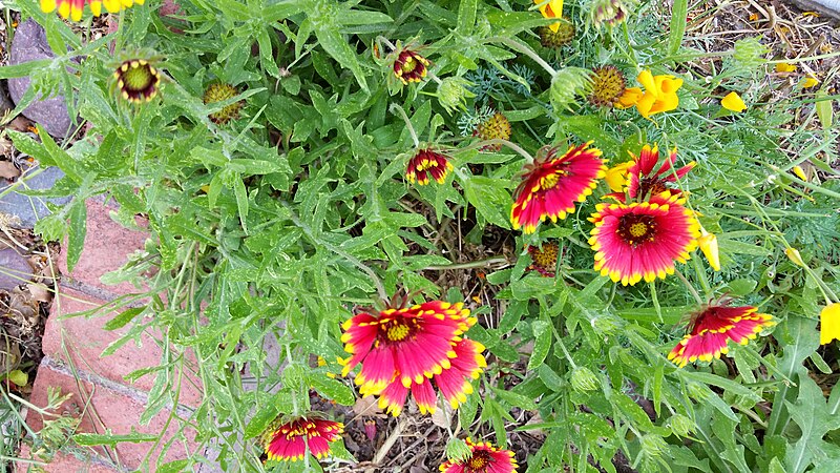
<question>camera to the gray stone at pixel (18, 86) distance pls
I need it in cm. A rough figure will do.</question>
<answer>88 cm</answer>
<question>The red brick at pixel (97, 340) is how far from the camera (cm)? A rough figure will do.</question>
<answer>86 cm</answer>
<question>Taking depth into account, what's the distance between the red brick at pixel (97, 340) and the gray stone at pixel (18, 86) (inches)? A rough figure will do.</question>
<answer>10 in</answer>
